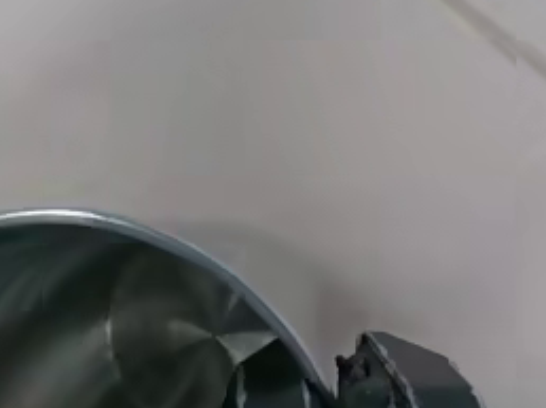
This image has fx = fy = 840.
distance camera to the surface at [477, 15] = 20.1 cm
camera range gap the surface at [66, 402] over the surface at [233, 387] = 4.0 cm
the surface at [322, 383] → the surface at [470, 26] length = 14.0 cm
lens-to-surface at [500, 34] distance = 19.8 cm
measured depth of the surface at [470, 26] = 19.9 cm
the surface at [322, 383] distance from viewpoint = 7.9 cm
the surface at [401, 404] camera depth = 7.5 cm
